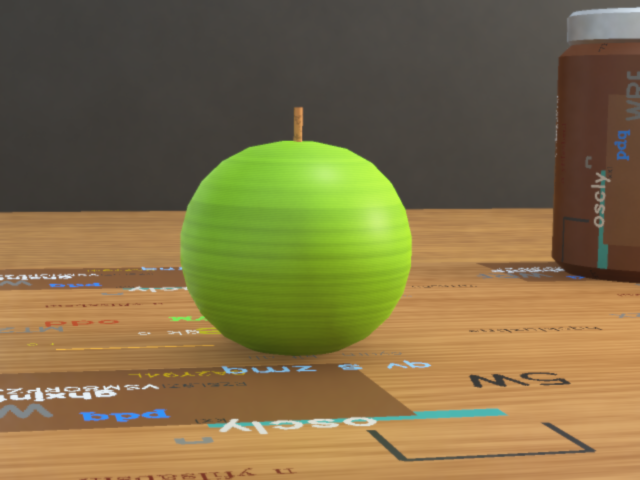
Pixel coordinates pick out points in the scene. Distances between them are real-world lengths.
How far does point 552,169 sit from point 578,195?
43.8 centimetres

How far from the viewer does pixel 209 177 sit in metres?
0.388

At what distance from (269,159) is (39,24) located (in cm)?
56.1

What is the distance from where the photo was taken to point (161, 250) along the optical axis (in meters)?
0.689

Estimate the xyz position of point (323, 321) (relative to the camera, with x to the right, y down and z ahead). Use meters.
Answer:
(0.001, 0.023, 0.372)

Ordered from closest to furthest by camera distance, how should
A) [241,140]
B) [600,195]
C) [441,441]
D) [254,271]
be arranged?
[441,441] → [254,271] → [600,195] → [241,140]

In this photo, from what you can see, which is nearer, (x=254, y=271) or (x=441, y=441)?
(x=441, y=441)

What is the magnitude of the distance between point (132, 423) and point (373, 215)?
0.100 meters

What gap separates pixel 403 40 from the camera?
0.969m

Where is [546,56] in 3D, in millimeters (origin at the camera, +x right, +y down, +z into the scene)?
(172, -140, 1003)

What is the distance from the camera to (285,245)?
14.30 inches

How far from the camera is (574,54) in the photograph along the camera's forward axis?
1.910 ft

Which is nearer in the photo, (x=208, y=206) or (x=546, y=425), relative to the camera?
(x=546, y=425)

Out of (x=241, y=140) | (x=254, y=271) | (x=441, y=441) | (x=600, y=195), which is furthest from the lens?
(x=241, y=140)

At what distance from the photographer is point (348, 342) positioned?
385 mm

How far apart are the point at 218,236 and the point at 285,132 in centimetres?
58.6

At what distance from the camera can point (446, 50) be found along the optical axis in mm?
979

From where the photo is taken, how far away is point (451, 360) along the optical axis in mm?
394

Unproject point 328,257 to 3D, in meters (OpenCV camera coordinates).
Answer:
(0.002, 0.005, 0.365)

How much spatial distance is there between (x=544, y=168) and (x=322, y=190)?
2.189 feet

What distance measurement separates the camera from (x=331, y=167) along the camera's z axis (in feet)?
1.230

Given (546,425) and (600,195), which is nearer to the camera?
(546,425)

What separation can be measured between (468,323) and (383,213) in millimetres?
98
